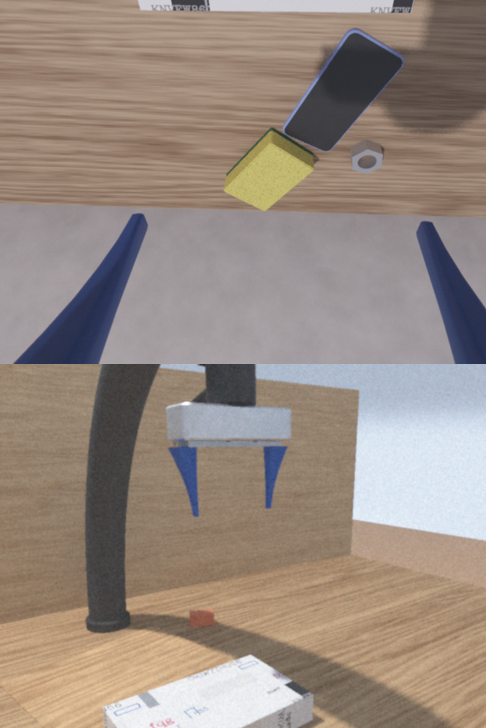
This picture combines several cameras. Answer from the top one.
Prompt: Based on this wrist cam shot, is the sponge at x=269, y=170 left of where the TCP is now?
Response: yes

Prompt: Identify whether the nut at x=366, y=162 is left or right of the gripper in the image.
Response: right

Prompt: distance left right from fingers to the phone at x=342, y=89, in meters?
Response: 0.062 meters to the right

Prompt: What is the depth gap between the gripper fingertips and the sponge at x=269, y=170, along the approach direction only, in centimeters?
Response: 26.0 centimeters

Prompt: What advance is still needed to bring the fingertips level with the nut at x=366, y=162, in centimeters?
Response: 28.7 centimeters

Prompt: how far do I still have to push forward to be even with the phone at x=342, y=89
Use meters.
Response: 0.285 meters

